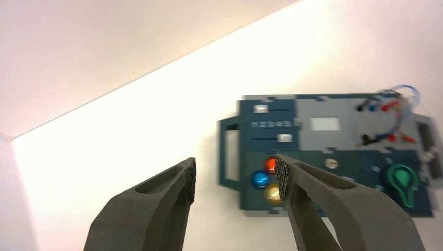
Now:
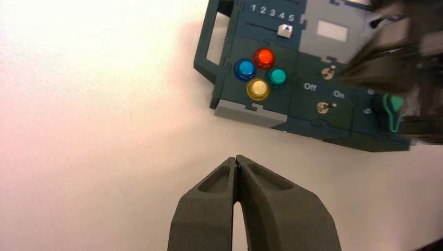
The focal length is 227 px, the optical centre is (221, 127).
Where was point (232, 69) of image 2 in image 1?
[249, 181]
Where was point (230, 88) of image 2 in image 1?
[252, 198]
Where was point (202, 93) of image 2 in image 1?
[230, 195]
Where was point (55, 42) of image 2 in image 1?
[109, 180]
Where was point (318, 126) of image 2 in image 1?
hidden
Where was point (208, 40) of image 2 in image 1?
[225, 161]
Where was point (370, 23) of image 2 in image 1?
[356, 108]
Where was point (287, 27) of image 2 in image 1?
[285, 136]
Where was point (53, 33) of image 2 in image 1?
[106, 173]
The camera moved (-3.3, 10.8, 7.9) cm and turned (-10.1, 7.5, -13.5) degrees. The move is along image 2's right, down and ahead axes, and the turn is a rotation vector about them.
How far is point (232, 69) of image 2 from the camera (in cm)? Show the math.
In image 1: (249, 181)
Lens distortion: small
Without the rotation = (249, 181) rotated by (10.1, -7.5, 13.5) degrees = (211, 142)
Parallax in y = 142 - 69 = 73 px
Pixels from centre = 142 - 127 = 15 px
Depth = (focal length · move down - pixels from centre · move ahead) / parallax = (227 · 10.8 - 15 · 7.9) / 73 = (2451.6 - 118.5) / 73 = 2333.1 / 73 = 32.0 cm
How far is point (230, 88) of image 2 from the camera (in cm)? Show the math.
In image 1: (252, 198)
Lens distortion: small
Without the rotation = (252, 198) rotated by (10.1, -7.5, 13.5) degrees = (210, 158)
Parallax in y = 158 - 88 = 70 px
Pixels from centre = 158 - 127 = 31 px
Depth = (focal length · move down - pixels from centre · move ahead) / parallax = (227 · 10.8 - 31 · 7.9) / 70 = (2451.6 - 244.9) / 70 = 2206.7 / 70 = 31.5 cm
